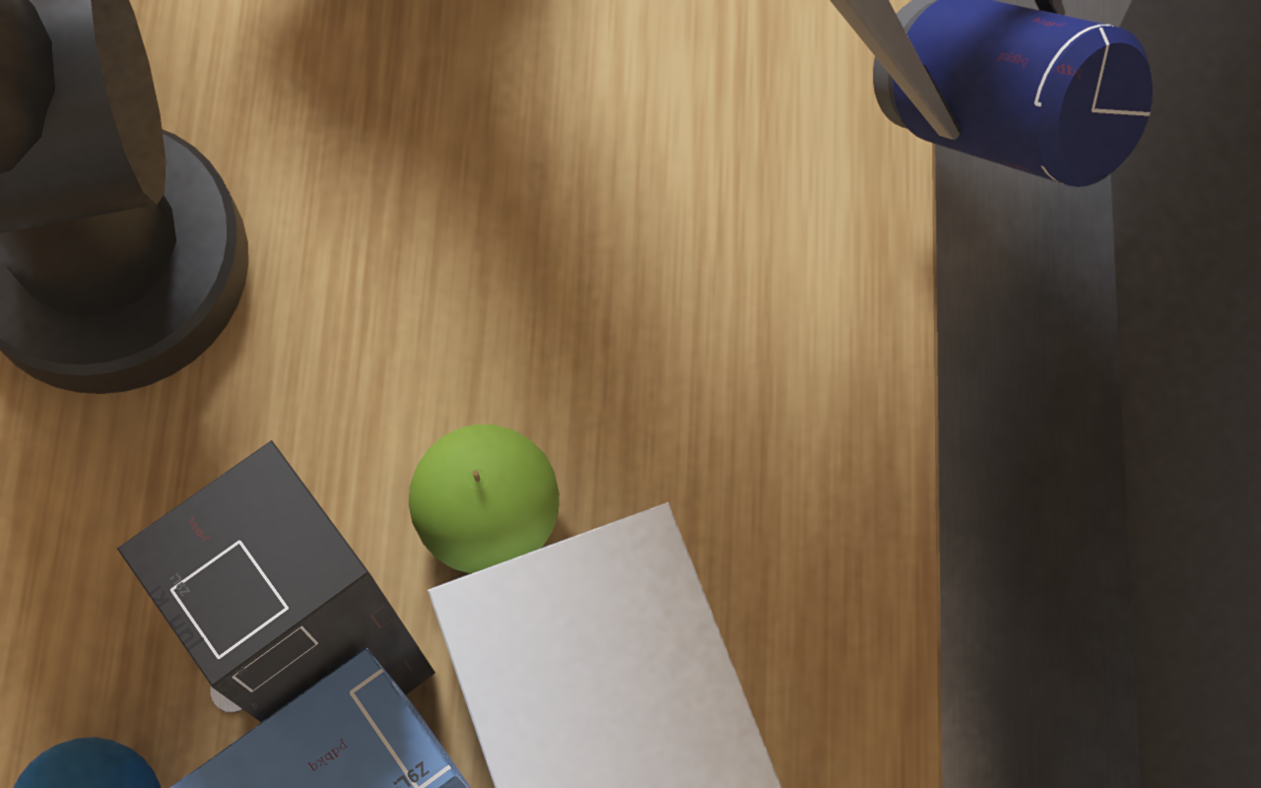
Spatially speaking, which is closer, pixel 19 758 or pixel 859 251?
pixel 19 758

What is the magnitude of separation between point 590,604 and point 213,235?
271 millimetres

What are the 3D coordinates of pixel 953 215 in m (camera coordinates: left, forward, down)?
(-0.336, 1.787, -0.186)

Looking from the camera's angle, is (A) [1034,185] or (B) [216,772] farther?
(A) [1034,185]

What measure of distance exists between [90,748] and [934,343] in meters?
0.44

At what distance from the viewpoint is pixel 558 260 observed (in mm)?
881

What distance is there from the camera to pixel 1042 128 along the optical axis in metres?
0.73

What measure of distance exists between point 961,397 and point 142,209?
1.08m

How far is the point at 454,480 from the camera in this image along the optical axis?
2.545 ft

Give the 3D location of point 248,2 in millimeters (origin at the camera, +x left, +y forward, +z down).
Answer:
(208, 934, -213)

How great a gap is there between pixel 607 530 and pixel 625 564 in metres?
0.02

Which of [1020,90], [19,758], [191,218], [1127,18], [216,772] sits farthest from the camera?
[1127,18]

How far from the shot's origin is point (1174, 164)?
1.56 m

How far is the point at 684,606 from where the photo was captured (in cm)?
75.7

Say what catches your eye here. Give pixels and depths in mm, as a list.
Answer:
- jar (1027, 87): 738 mm

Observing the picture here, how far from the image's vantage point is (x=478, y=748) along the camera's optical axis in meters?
0.80

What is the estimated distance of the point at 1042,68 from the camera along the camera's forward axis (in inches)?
28.88

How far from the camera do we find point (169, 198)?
856mm
